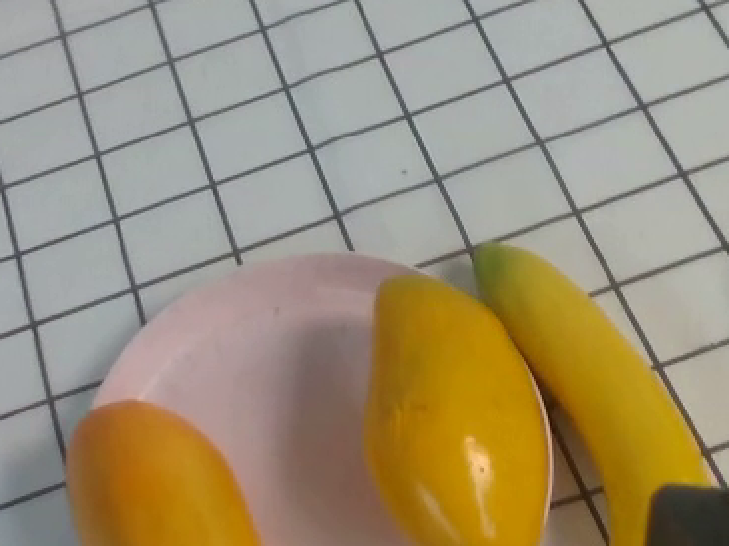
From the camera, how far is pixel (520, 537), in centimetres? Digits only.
41.2
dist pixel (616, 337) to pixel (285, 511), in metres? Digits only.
0.144
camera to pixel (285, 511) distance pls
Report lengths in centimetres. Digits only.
47.3
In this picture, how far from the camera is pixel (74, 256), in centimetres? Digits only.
54.8
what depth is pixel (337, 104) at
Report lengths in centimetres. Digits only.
57.2
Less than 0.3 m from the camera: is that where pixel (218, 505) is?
no
